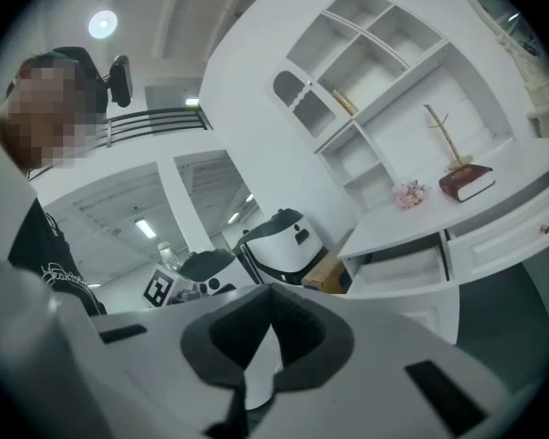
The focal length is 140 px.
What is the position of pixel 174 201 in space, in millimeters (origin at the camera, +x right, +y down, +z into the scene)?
(-1080, -194, 1338)

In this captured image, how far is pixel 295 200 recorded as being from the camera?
1.408 m

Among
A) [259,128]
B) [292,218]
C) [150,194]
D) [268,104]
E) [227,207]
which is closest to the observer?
[292,218]

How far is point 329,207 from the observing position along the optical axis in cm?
117.9

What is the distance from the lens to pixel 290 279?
3.019ft

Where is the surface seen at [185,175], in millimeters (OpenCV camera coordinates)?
(-1495, -732, 2101)

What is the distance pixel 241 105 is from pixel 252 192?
3.679 ft

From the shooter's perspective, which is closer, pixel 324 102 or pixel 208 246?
pixel 324 102

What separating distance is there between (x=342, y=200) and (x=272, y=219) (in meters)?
0.591

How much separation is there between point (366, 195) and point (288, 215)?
0.586 m

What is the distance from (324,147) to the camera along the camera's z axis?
0.761m

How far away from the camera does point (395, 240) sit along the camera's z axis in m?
0.384

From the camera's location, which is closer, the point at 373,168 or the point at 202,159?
the point at 373,168

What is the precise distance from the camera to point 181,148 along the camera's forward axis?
1551 mm

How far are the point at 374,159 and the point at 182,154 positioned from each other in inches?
79.74

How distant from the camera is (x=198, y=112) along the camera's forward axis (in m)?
2.127

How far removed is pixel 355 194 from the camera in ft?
2.808

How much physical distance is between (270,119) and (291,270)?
4.579 ft

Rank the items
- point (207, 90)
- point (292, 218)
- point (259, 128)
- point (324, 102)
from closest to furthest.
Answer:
1. point (324, 102)
2. point (292, 218)
3. point (259, 128)
4. point (207, 90)

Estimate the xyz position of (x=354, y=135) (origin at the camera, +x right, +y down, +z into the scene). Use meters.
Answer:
(0.531, -0.556, 0.792)

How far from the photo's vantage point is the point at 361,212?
821mm

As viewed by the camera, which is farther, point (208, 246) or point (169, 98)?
point (169, 98)

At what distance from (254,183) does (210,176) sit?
1.542m
